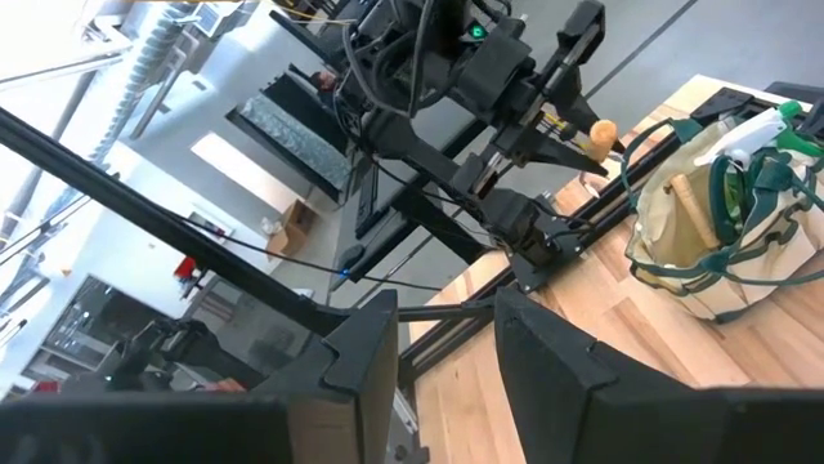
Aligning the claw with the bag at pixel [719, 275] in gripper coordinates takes 0.290 meters to the right and 0.121 meters down.
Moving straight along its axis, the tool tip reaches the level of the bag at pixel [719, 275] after 0.265 meters.
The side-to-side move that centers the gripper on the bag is 0.290 meters to the right.
